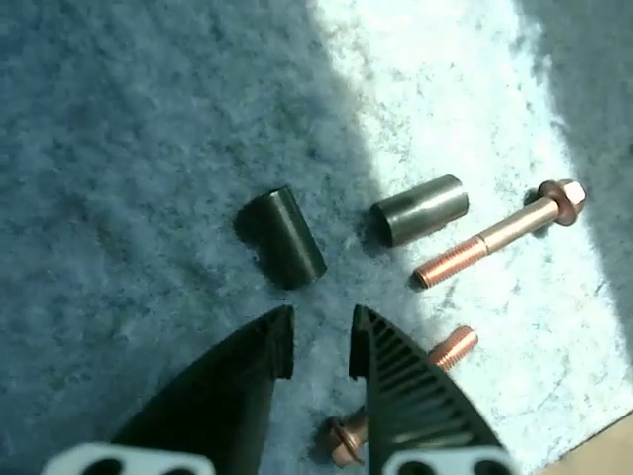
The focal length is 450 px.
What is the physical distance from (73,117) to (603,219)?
0.217 meters

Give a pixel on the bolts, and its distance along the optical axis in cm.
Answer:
(500, 232), 17.8 cm

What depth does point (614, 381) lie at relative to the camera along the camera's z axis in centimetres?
20.6

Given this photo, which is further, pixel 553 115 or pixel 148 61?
pixel 553 115

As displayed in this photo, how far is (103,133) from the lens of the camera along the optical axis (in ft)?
0.506

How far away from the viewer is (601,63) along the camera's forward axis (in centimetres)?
19.2

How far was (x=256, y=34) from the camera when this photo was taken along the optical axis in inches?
6.38

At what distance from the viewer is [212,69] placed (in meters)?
0.160

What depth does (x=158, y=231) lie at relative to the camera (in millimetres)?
160

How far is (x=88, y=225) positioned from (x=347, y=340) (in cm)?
10.3

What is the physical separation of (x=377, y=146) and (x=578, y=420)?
0.514 ft

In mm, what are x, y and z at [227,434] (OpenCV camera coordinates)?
(-16, 36, 82)

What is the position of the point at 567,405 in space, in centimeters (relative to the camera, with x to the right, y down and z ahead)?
(11.4, 7.6, 20.1)

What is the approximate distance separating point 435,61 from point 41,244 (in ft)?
0.520

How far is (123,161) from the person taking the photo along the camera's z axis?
15.6 centimetres

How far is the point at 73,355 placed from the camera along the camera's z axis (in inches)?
6.15

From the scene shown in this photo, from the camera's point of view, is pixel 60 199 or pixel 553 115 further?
pixel 553 115
